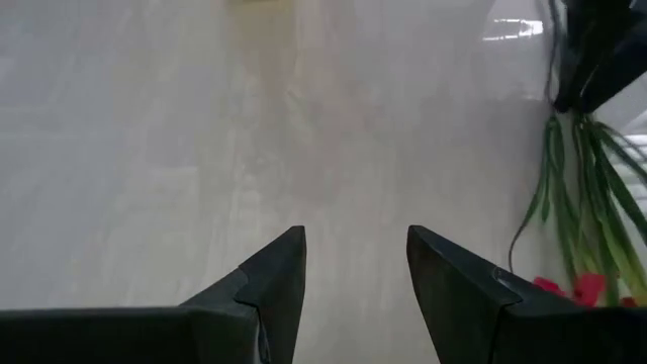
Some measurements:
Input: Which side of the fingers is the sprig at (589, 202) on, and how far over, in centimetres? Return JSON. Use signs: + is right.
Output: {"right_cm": 15.9}
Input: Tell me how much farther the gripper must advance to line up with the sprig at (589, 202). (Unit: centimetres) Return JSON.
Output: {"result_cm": 9.6}
